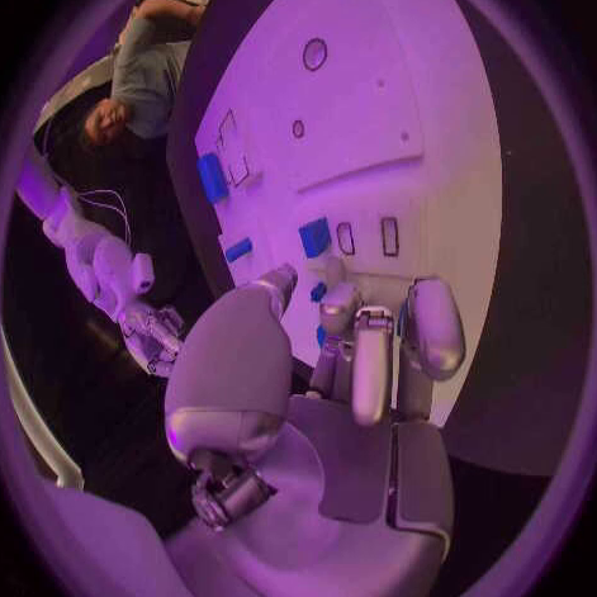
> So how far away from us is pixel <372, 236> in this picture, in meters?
0.118 meters.
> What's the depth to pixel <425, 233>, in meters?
It's about 0.093 meters away.
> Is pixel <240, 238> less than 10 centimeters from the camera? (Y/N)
N.
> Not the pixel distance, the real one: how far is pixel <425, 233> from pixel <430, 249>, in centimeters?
It's about 1.0 centimeters.
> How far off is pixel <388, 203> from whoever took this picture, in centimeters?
About 10.1 centimeters from the camera.
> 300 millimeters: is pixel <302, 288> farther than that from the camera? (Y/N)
N.
